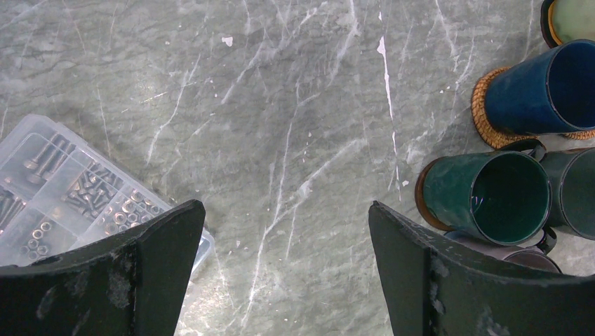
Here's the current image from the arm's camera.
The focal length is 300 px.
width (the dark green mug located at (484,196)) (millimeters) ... 82
